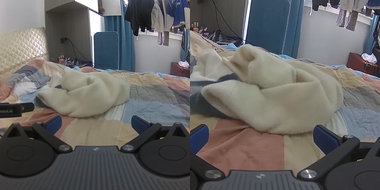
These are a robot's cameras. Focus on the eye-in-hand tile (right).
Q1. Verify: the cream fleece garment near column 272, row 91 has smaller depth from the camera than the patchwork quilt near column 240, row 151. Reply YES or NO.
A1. NO

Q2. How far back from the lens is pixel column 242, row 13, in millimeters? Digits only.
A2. 1304

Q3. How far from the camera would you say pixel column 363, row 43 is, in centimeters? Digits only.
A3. 225.2

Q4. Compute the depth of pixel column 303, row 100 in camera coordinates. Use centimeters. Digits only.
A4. 41.3

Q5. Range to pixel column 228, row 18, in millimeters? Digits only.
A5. 1316

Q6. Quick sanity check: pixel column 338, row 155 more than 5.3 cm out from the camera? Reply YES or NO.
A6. YES

